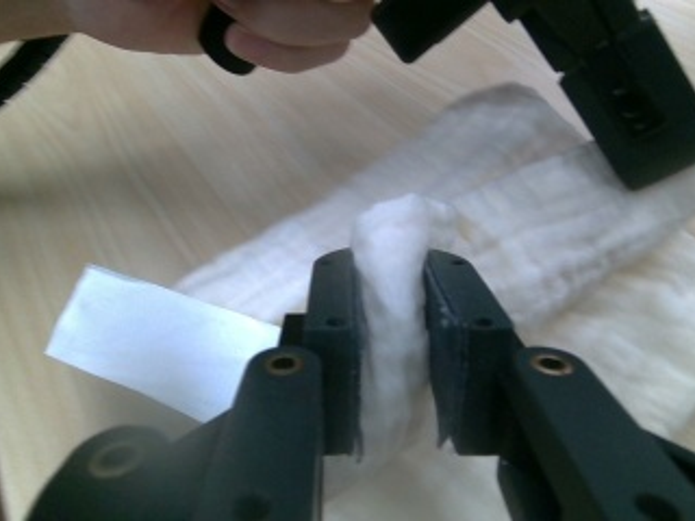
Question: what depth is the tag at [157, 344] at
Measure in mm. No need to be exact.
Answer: 152 mm

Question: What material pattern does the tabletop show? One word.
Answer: Woodgrain

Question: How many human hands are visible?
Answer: One human hand is visible.

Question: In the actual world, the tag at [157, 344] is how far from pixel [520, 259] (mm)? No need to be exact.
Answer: 114 mm

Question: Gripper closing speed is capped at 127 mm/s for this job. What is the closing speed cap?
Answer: 127 mm/s

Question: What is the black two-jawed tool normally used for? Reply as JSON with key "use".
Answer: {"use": "gripping and holding objects"}

